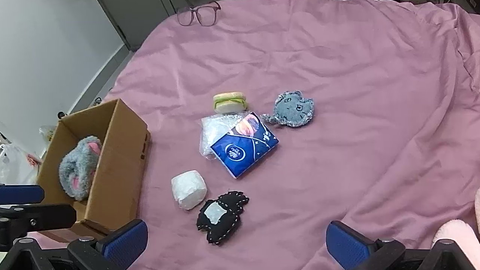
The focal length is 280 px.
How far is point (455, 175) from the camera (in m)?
0.268
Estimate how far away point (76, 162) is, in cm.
39.4
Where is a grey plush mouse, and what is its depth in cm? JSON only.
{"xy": [293, 111], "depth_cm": 36.8}
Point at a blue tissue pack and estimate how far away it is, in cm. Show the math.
Position in the image: (249, 140)
Endpoints: (223, 162), (265, 126)
Size in pixels = √((265 − 223)² + (162 − 126)²) = 55 px
Real size ≈ 7.0 cm
Depth = focal length × real size / size in pixels = 280 × 7.0 / 55 = 35.6 cm
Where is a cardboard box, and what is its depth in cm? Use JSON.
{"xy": [110, 205], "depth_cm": 33.3}
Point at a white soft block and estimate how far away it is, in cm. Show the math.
Position in the image: (189, 189)
Endpoints: (173, 197), (205, 183)
Size in pixels = √((205 − 173)² + (197 − 183)²) = 35 px
Real size ≈ 4.6 cm
Depth = focal length × real size / size in pixels = 280 × 4.6 / 35 = 36.8 cm
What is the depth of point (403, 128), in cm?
31.6
